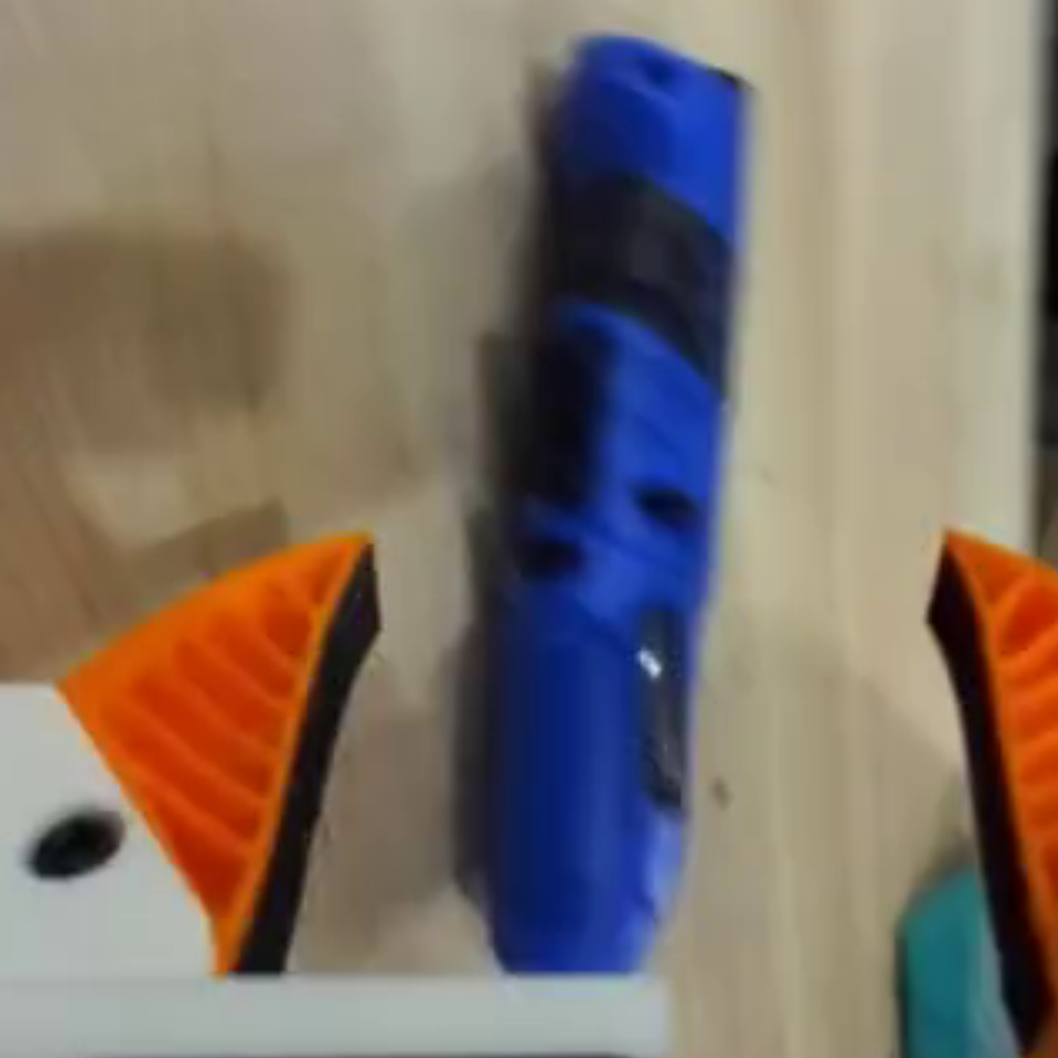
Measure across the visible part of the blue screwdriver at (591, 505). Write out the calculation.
Real span ≈ 4.2 cm
Edge pixels: (493, 495), (718, 520)
Apparent span = √((718 - 493)² + (520 - 495)²) = 226 px
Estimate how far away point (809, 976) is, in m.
0.337
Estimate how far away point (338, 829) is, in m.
0.218
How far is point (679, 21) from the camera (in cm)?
21.7
